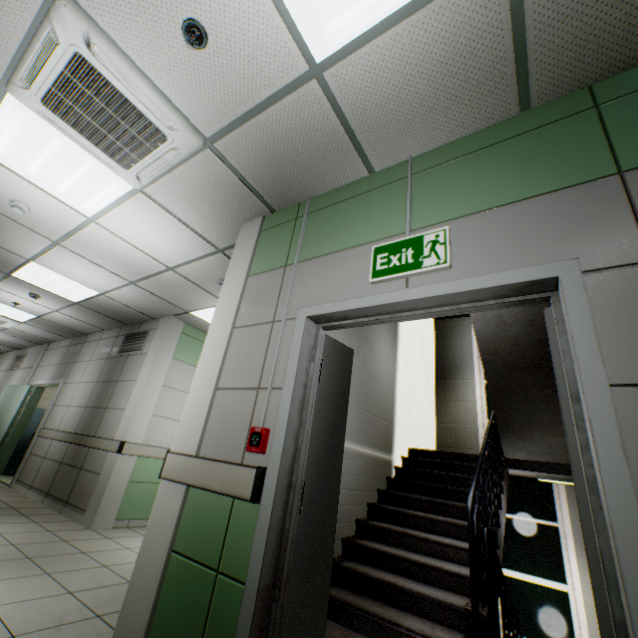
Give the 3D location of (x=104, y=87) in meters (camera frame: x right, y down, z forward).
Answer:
(-1.41, -1.53, 2.10)

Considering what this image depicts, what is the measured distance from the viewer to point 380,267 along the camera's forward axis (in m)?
1.98

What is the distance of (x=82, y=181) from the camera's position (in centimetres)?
300

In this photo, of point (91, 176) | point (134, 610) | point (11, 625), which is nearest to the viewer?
point (134, 610)

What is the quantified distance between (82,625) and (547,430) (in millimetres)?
5087

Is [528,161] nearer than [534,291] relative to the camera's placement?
No

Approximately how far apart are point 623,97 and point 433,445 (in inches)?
262

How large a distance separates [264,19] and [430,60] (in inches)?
36.3

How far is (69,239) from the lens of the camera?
13.0 ft

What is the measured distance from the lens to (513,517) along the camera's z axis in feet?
19.6

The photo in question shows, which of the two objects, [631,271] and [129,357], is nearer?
[631,271]

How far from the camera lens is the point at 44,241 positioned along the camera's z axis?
408 cm

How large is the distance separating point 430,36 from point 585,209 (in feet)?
3.90

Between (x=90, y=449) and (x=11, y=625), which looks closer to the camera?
(x=11, y=625)

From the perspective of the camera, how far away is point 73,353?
766 cm

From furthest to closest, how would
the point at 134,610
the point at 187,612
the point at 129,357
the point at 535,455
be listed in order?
the point at 129,357 > the point at 535,455 > the point at 134,610 > the point at 187,612

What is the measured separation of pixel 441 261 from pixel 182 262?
3351 mm

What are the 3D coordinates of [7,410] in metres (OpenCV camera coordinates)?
(-7.81, 2.29, 8.00)

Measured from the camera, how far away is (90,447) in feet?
17.3

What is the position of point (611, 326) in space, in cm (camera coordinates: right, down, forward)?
(115, 3, 125)

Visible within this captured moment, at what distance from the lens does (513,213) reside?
5.52ft

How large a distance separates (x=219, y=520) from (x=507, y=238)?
2232 mm

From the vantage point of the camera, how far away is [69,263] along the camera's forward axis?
14.8 feet
